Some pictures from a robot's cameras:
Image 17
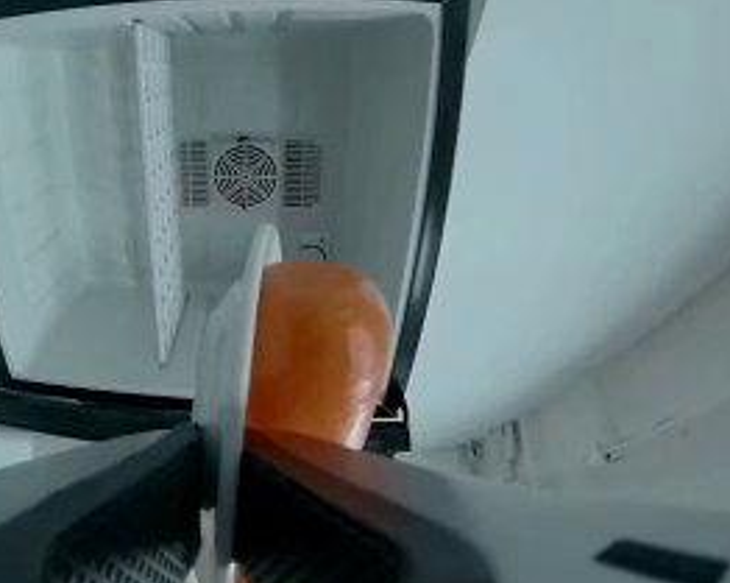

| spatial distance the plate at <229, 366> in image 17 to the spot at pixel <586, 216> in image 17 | 137.8cm. |
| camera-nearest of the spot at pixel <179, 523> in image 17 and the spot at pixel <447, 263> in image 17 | The spot at pixel <179, 523> in image 17. |
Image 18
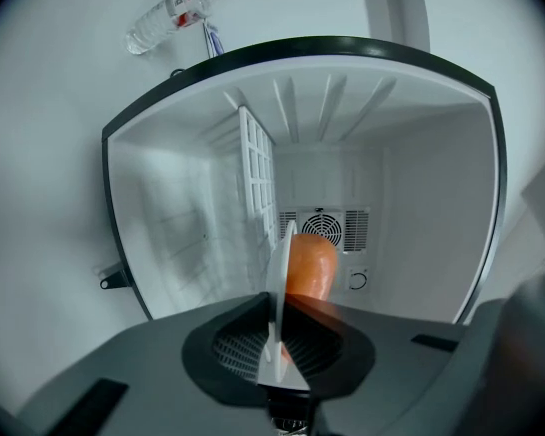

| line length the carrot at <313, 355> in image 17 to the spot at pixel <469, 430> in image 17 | 340.0cm. |
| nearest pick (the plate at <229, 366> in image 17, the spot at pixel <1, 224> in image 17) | The plate at <229, 366> in image 17. |
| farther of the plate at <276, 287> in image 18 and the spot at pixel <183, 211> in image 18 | The spot at pixel <183, 211> in image 18. |
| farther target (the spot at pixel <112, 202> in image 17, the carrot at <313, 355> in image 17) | The spot at pixel <112, 202> in image 17. |
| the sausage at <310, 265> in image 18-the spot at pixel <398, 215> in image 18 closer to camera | The sausage at <310, 265> in image 18. |
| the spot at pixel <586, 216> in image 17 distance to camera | 126.7cm. |
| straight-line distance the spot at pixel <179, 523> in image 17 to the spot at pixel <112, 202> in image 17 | 50.8cm. |
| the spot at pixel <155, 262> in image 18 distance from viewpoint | 18.2cm. |
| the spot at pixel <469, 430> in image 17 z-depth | 326.1cm. |
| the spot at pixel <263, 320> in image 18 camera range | 9.7cm. |
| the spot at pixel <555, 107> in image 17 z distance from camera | 90.9cm. |
